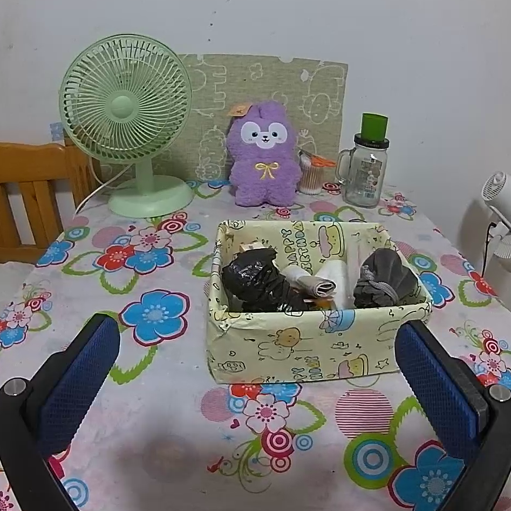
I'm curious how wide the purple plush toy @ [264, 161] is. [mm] Around 127 millimeters across.
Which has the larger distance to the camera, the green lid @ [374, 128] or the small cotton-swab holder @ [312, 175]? the small cotton-swab holder
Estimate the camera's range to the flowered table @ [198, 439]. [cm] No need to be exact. It's about 24 centimeters away.
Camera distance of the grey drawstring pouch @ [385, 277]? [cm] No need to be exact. The camera is 27 centimeters from the grey drawstring pouch @ [385, 277].
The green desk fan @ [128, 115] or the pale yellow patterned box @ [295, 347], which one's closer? It looks like the pale yellow patterned box is nearer.
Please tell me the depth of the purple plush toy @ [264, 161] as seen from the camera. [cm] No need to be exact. Estimated at 62 centimeters.
